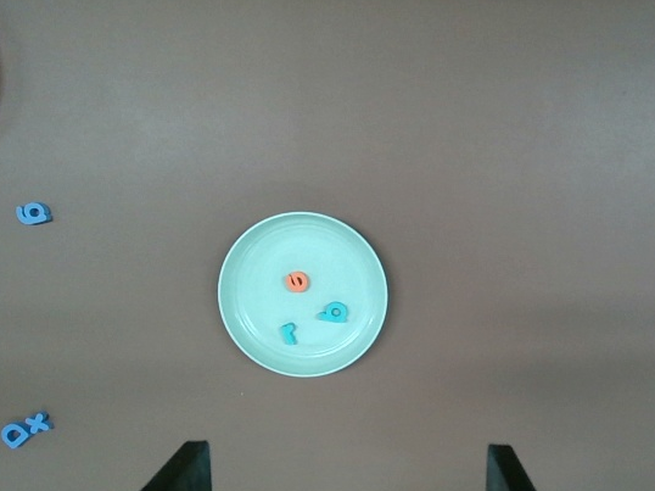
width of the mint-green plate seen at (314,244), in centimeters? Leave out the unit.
20

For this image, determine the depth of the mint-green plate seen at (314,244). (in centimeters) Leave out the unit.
56

